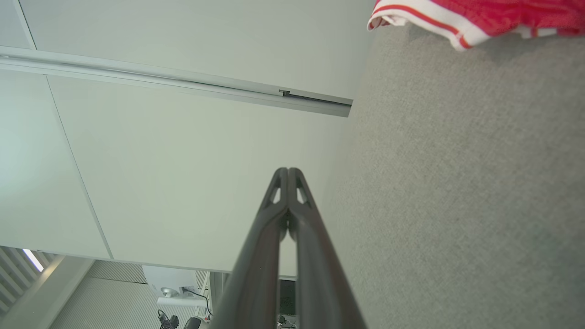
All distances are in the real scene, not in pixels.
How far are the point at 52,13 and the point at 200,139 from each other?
53.3cm

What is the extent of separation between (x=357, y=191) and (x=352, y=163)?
5.8 cm

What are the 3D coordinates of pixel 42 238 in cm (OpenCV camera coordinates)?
(-131.5, 40.8, 111.2)

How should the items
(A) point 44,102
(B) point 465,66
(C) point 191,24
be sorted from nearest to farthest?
(B) point 465,66
(C) point 191,24
(A) point 44,102

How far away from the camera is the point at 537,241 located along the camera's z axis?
4.55 inches

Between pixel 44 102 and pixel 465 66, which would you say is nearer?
pixel 465 66

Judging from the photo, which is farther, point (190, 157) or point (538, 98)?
point (190, 157)

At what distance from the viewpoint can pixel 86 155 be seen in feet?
2.766

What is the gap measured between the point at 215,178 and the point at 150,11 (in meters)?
0.578

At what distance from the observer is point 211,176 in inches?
35.52

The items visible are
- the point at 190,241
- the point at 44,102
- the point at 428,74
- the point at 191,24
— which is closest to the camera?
the point at 428,74

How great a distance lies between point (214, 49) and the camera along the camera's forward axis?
650mm

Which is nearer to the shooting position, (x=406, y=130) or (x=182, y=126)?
(x=406, y=130)

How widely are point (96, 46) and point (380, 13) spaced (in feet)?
2.680

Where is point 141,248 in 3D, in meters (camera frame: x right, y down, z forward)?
(-0.783, 0.456, 1.154)

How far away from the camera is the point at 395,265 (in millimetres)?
226

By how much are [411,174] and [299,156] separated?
64.6 cm

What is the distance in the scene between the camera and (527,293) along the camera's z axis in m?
0.118

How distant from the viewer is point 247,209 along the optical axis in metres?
1.012

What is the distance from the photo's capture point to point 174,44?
2.104ft

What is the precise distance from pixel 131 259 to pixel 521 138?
5.150 feet

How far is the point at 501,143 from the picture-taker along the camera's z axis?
0.138 m

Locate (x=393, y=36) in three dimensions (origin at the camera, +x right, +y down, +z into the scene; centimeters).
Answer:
(13.6, -16.5, 29.2)
